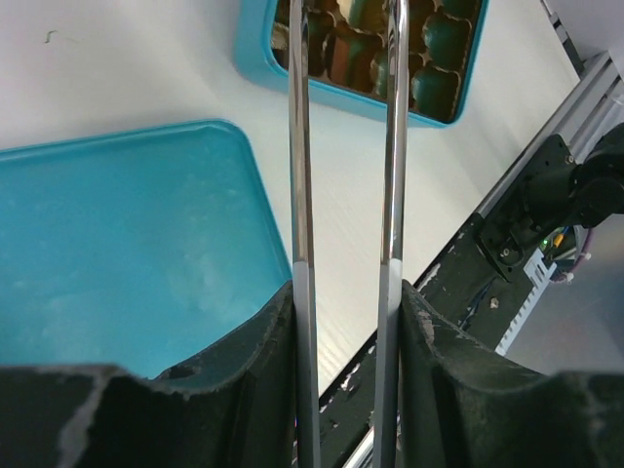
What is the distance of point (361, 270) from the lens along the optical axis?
1.174 feet

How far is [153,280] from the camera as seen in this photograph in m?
0.286

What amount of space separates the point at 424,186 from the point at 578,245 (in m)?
0.242

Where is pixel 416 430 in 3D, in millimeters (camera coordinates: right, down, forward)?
(24, 44, 93)

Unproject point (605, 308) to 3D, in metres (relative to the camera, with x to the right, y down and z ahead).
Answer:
(0.380, 0.097, 0.505)

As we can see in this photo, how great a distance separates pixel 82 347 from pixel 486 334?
0.345 m

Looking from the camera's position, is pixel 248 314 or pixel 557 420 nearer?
pixel 557 420

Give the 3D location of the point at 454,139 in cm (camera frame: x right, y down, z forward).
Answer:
(14.7, -9.7, 42.1)

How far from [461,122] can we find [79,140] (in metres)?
0.342

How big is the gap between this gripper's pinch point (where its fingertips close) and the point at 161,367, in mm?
186

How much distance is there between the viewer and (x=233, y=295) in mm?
308

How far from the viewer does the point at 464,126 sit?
0.430 meters

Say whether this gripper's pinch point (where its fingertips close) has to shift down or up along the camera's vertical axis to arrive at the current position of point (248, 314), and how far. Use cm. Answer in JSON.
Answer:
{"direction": "down", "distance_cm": 3.9}

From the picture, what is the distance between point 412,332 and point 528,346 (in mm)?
413

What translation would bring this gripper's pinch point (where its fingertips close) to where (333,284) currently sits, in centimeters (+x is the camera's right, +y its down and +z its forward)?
(0.6, 2.2, 19.7)

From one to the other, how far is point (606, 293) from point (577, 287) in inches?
2.54

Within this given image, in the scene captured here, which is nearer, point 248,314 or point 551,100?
point 248,314

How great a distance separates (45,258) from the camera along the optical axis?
263 millimetres

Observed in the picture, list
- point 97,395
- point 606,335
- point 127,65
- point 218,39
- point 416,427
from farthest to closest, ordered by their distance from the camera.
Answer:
1. point 606,335
2. point 218,39
3. point 127,65
4. point 416,427
5. point 97,395

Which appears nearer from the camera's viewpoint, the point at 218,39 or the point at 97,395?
the point at 97,395

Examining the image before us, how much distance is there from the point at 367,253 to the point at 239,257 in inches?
4.39

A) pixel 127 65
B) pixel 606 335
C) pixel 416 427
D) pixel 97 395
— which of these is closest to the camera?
pixel 97 395

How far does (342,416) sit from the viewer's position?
336mm

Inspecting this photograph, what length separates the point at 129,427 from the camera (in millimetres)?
40

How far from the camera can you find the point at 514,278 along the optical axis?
43.3 centimetres

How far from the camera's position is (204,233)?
304mm

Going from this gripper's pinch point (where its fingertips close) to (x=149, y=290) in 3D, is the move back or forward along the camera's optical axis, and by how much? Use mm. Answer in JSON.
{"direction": "forward", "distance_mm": 136}
